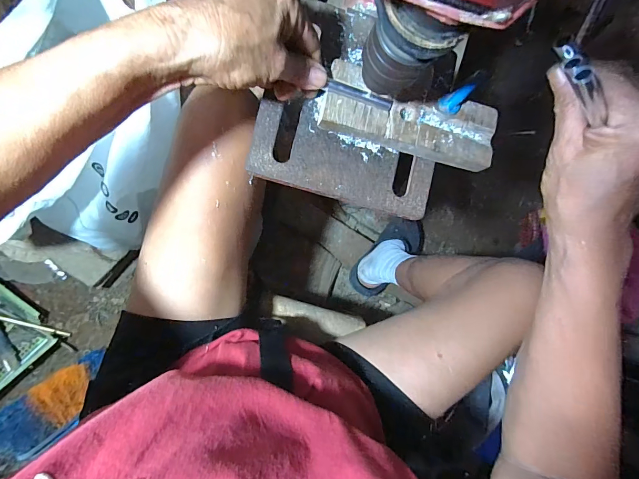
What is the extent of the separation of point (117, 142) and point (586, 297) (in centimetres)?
46.2

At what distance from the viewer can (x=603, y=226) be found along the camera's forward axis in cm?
24.4

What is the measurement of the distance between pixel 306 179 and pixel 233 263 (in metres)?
0.157

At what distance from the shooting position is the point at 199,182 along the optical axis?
13.51 inches

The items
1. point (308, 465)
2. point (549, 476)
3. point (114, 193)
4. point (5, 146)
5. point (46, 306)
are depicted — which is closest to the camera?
point (5, 146)

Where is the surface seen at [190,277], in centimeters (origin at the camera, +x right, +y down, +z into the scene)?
(-13.6, 4.0, 36.9)

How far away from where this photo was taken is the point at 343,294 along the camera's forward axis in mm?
951

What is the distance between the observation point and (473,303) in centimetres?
46.1

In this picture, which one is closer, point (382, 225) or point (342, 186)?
point (342, 186)

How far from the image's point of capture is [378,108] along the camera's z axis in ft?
0.959

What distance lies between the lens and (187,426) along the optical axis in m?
0.226

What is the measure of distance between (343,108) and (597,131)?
0.168 metres

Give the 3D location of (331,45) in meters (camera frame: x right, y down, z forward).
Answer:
(0.010, -0.166, 0.304)

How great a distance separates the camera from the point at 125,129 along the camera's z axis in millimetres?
384

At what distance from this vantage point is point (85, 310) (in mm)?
767

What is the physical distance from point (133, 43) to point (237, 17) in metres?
0.058

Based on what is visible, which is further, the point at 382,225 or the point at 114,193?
the point at 382,225

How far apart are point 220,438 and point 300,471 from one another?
65 millimetres

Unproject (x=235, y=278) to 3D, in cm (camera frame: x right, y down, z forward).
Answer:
(-9.9, 4.6, 41.6)

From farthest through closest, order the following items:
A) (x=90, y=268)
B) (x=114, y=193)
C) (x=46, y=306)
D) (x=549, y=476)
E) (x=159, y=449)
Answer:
(x=46, y=306), (x=90, y=268), (x=114, y=193), (x=549, y=476), (x=159, y=449)

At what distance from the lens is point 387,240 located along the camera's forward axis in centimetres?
89.0

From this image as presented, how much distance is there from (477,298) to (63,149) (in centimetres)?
45.4

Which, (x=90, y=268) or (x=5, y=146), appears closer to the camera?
(x=5, y=146)
